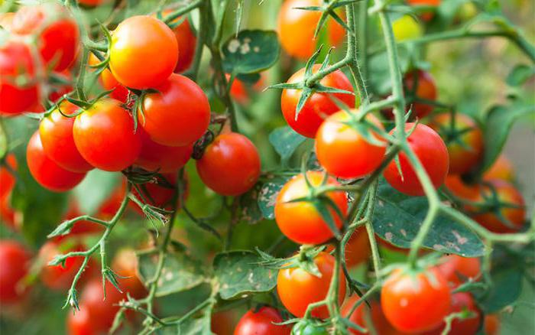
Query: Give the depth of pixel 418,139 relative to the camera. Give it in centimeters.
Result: 37.3 cm
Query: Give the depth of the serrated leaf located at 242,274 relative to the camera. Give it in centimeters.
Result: 44.2 cm
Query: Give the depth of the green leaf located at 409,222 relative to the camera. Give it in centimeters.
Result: 43.0 cm
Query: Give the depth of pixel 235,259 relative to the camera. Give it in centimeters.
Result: 45.0 cm
